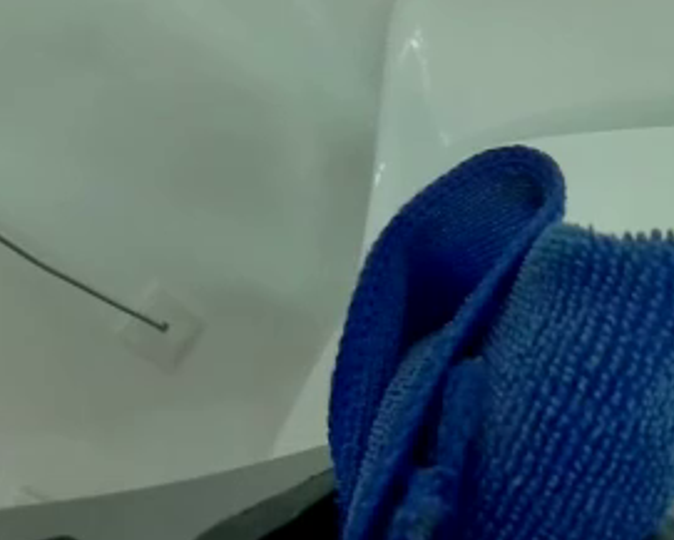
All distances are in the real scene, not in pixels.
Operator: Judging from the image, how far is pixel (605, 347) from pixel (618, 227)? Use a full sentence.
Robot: Between pixel (605, 347) and pixel (618, 227), the distance is 14.4 cm.
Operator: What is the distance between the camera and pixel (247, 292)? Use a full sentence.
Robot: Pixel (247, 292) appears at a camera distance of 63.8 cm.
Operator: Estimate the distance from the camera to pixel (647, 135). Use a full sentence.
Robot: Pixel (647, 135) has a depth from the camera of 15.1 cm.
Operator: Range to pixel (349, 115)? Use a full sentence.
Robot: The distance between the camera and pixel (349, 115) comes out to 76.4 cm.
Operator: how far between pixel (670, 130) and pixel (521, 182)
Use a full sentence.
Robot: As the crow flies, pixel (670, 130) to pixel (521, 182) is 16.6 cm.
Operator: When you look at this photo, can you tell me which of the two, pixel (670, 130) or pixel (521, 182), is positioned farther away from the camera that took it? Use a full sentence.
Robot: For pixel (670, 130) versus pixel (521, 182), the deeper object is pixel (670, 130).
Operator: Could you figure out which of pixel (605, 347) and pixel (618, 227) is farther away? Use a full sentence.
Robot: Of pixel (605, 347) and pixel (618, 227), the camera is farther from pixel (618, 227).
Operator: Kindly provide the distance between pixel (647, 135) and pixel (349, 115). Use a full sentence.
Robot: Pixel (349, 115) lies at a distance from pixel (647, 135) of about 67.7 cm.
